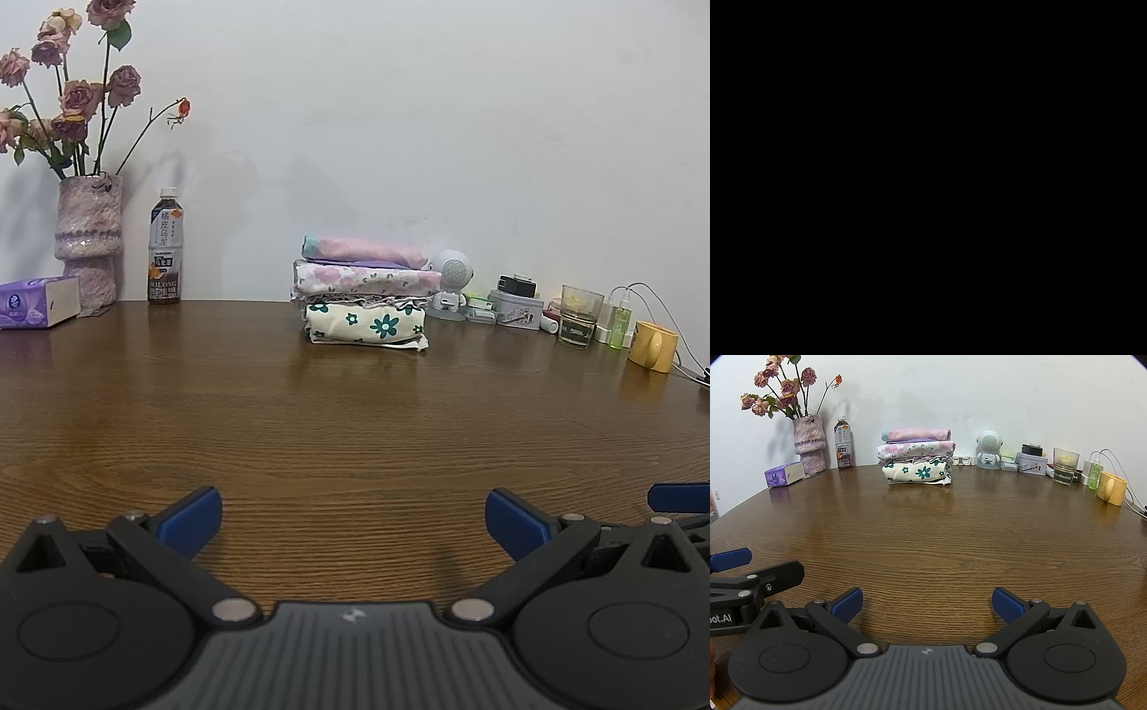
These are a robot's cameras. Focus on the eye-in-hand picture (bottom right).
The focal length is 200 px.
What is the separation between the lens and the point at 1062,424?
546 mm

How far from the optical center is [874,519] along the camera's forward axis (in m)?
0.304

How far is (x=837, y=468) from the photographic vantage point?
0.722 meters

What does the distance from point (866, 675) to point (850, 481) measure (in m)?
0.560

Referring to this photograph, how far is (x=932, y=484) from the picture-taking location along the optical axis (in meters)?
0.456

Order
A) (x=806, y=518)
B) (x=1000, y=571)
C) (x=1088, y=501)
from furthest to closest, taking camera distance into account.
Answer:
(x=1088, y=501), (x=806, y=518), (x=1000, y=571)

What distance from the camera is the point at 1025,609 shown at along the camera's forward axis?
89mm

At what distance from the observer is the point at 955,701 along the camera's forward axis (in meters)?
0.036

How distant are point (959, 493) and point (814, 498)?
32.8cm

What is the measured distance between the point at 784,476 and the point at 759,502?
0.456ft

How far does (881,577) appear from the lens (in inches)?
7.69

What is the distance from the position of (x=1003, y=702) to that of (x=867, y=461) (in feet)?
2.710

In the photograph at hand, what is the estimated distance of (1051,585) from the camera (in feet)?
0.574

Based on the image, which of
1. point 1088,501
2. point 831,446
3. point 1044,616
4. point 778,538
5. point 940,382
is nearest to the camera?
point 1044,616

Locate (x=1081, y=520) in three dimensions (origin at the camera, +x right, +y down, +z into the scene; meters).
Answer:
(0.285, -0.036, 0.302)

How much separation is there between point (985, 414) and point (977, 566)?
62.1 cm

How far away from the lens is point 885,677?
43 mm

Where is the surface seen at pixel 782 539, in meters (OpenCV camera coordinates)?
(-0.229, 0.000, 0.260)

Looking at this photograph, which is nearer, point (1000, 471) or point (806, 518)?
point (806, 518)

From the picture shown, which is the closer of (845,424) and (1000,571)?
(1000,571)

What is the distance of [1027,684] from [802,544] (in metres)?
0.291

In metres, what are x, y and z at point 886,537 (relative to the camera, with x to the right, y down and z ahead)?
(-0.054, -0.004, 0.260)

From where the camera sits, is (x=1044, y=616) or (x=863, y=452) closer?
(x=1044, y=616)
